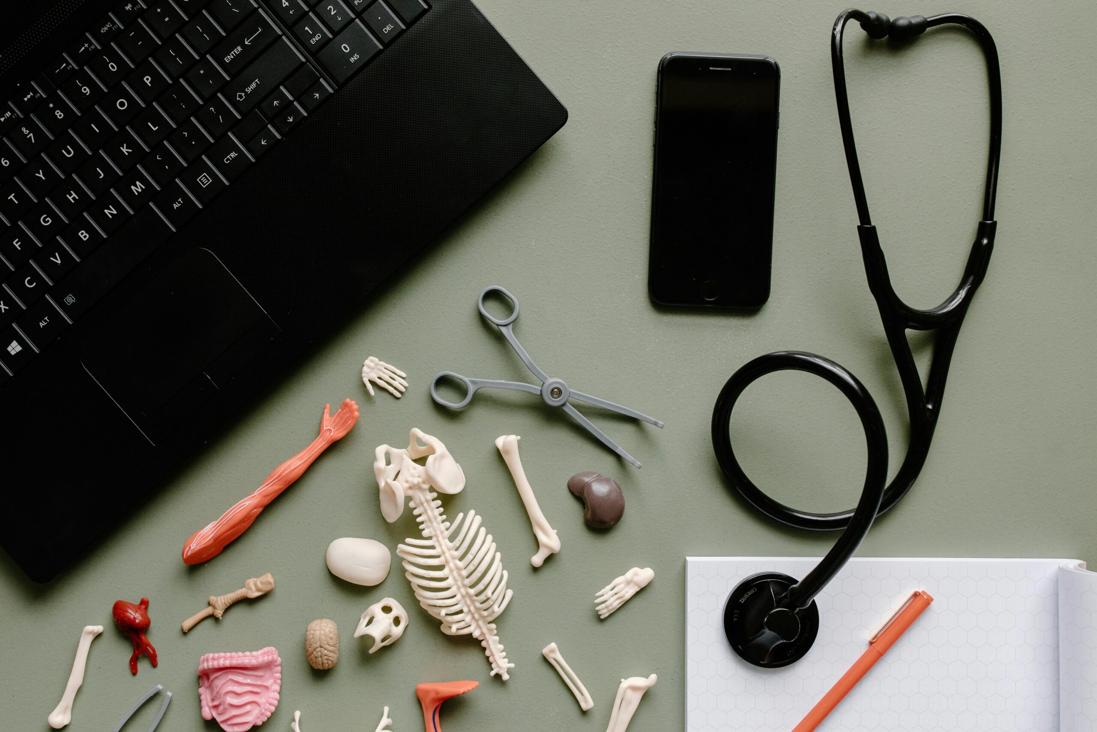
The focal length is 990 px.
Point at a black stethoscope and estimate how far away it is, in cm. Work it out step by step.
Location: (778, 597)
Endpoints: (772, 663), (964, 16)
Apparent span = √((964 − 772)² + (663 − 16)²) = 675 px
True span ≈ 36.2 cm
Distance from the camera = focal length × true span / apparent span = 990 × 36.2 / 675 = 53.1 cm
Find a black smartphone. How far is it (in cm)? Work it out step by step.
Location: (713, 181)
Endpoints: (706, 306), (717, 54)
Apparent span = √((717 − 706)² + (306 − 54)²) = 252 px
True span ≈ 13.8 cm
Distance from the camera = focal length × true span / apparent span = 990 × 13.8 / 252 = 54.2 cm
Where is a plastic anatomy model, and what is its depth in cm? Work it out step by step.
Location: (445, 546)
Endpoints: (400, 449), (505, 679)
Apparent span = √((505 − 400)² + (679 − 449)²) = 253 px
True span ≈ 13.6 cm
Distance from the camera = focal length × true span / apparent span = 990 × 13.6 / 253 = 53.2 cm
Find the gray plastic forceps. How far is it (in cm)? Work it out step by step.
Location: (547, 389)
Endpoints: (443, 371), (660, 426)
Apparent span = √((660 − 443)² + (426 − 371)²) = 224 px
True span ≈ 12.2 cm
Distance from the camera = focal length × true span / apparent span = 990 × 12.2 / 224 = 53.9 cm
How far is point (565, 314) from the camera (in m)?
0.552
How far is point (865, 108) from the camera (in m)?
0.553
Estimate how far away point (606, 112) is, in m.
0.549
